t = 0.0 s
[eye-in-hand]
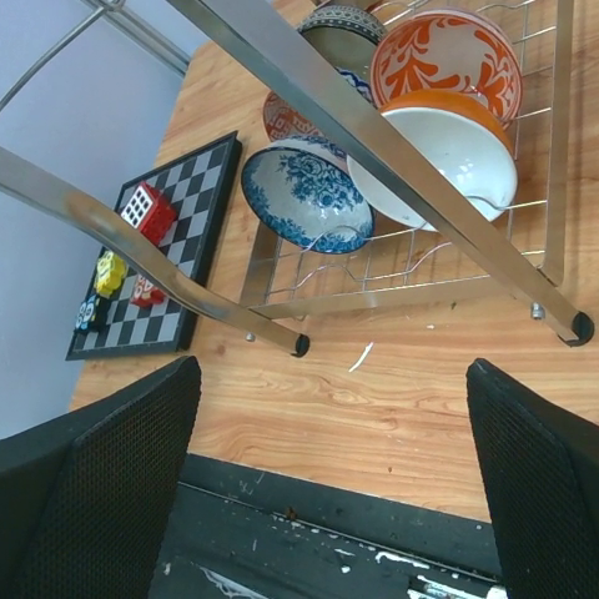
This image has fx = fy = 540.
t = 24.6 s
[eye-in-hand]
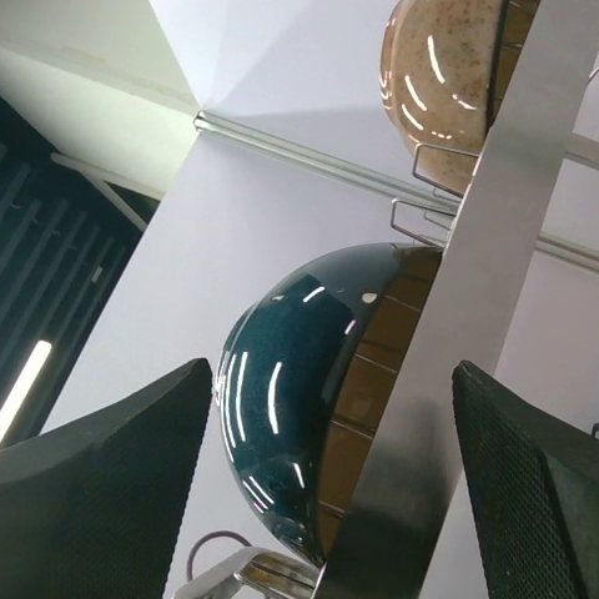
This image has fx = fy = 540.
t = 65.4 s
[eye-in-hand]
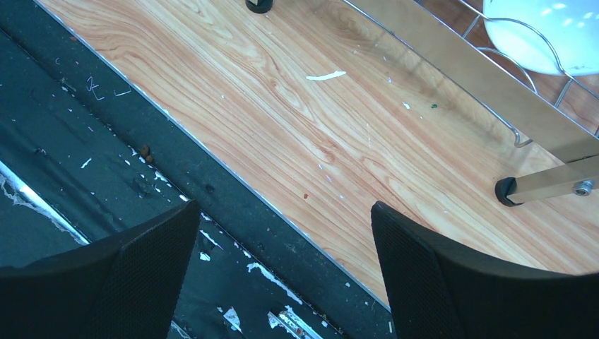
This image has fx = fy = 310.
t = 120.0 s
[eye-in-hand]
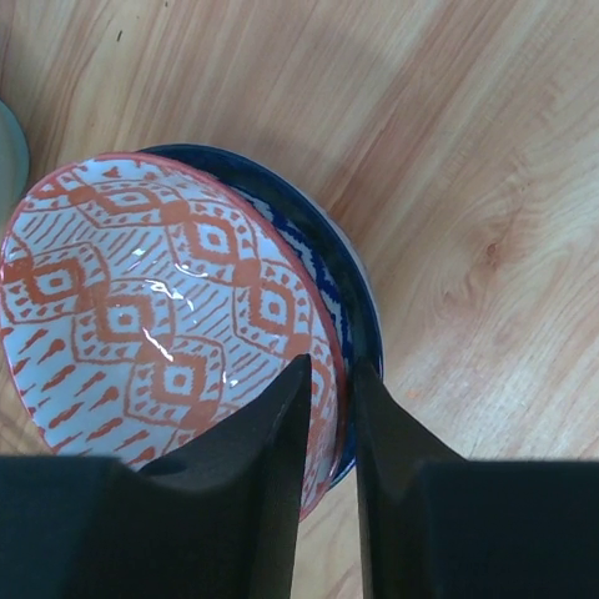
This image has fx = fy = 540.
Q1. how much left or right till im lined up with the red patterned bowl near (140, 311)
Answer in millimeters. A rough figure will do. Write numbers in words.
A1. sixty-six millimetres to the left

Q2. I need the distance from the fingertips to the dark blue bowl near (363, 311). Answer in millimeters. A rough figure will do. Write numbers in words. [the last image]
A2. eighteen millimetres

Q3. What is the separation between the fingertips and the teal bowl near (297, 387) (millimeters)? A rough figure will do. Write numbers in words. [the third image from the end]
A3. twenty-six millimetres

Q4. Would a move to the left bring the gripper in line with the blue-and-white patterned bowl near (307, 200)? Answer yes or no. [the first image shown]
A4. yes

